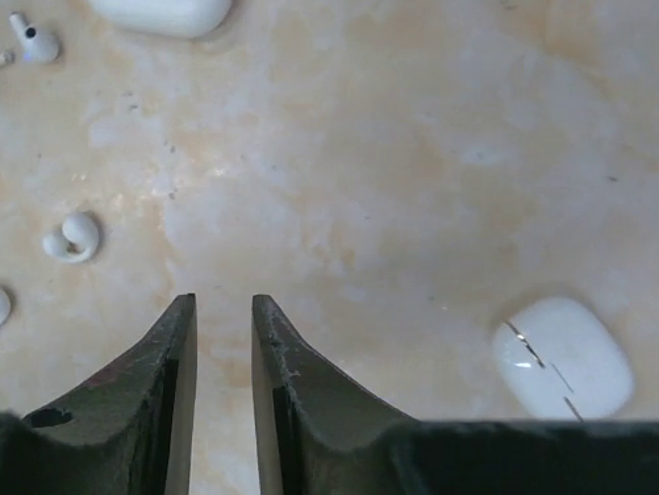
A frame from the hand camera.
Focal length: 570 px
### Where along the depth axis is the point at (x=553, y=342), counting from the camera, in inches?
around 9.9 in

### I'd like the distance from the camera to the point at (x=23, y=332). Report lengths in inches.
around 10.7 in

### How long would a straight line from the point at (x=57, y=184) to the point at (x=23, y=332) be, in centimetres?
around 7.9 cm

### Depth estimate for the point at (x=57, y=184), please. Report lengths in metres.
around 0.265 m

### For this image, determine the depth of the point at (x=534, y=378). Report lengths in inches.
around 9.9 in

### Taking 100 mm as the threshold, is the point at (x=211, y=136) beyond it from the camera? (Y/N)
Y

